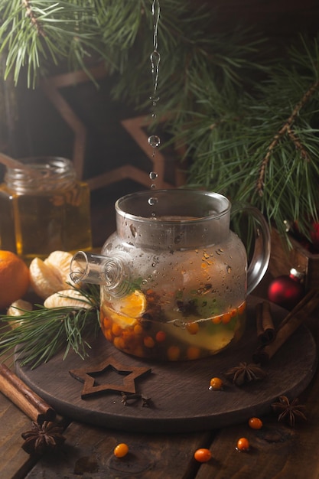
> How much distance separates the camera from the wooden star ornament at [105, 387]? Reply in plain English.
The wooden star ornament at [105, 387] has a depth from the camera of 0.830 meters.
> Tell me the distance between the camera and the star anise at [42, 437]. Reply in plain English.
Relative to the camera, the star anise at [42, 437] sits at a depth of 0.774 meters.
> Does the glass teapot at [174, 275] lie beyond 0.36 meters of the camera?
yes
